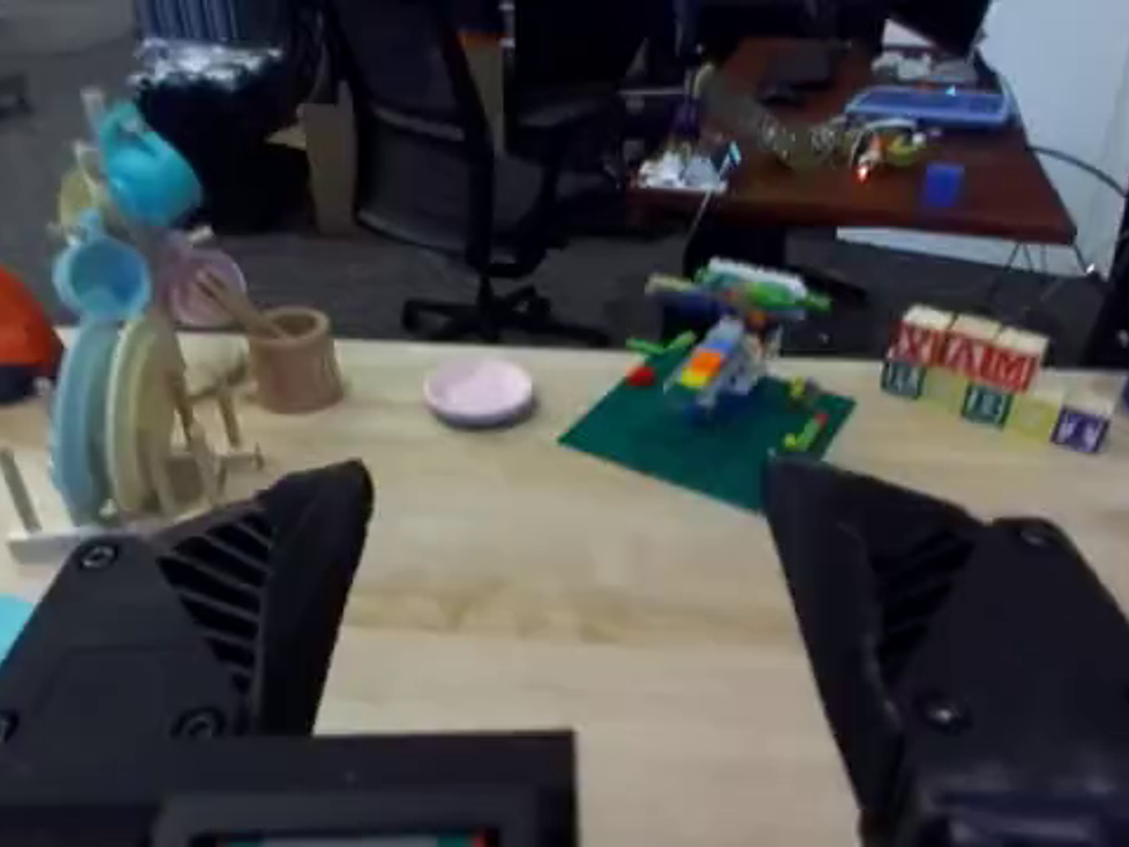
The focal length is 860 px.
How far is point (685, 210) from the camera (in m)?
1.407
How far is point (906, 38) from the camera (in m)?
2.294
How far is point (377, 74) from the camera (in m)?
1.961
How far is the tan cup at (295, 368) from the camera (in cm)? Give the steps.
Actual size ≈ 7.9 cm
Opposite edges: (284, 309), (303, 411)
Size in pixels = √((303 − 284)² + (411 − 309)²) = 104 px
Distance from the camera = focal length × actual size ÷ size in pixels = 860 × 7.9 ÷ 104 = 65.3 cm
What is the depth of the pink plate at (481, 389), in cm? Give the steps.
Actual size ≈ 7.8 cm
Opposite edges: (424, 392), (532, 392)
Size in pixels = 532 − 424 = 108 px
Distance from the camera = focal length × actual size ÷ size in pixels = 860 × 7.8 ÷ 108 = 62.1 cm
